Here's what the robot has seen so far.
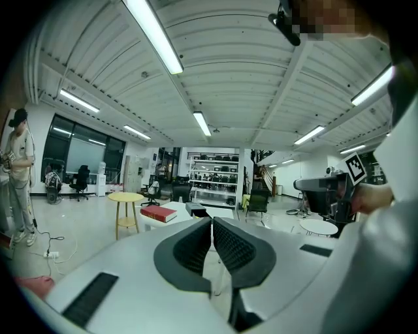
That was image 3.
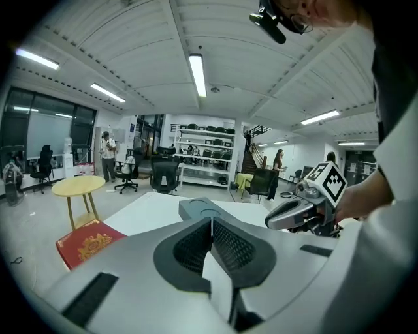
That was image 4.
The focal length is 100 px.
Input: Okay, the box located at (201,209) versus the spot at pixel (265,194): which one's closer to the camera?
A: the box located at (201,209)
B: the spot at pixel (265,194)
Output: A: the box located at (201,209)
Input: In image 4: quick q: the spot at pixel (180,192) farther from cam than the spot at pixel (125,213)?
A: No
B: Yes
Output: B: Yes
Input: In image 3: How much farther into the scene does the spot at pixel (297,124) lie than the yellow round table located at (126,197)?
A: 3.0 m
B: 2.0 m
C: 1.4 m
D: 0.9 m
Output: D: 0.9 m
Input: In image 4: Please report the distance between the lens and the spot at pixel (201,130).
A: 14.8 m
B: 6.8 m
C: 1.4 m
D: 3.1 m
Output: D: 3.1 m
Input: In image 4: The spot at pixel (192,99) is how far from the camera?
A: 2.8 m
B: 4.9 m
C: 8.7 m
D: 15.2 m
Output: A: 2.8 m
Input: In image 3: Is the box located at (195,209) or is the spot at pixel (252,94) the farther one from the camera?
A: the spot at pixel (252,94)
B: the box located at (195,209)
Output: A: the spot at pixel (252,94)
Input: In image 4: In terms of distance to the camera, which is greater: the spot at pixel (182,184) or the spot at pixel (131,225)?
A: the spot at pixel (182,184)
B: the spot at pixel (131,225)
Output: A: the spot at pixel (182,184)
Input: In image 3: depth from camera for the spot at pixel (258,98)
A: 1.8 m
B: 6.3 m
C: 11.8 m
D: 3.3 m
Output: A: 1.8 m
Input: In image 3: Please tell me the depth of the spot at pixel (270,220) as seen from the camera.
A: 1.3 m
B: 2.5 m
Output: B: 2.5 m
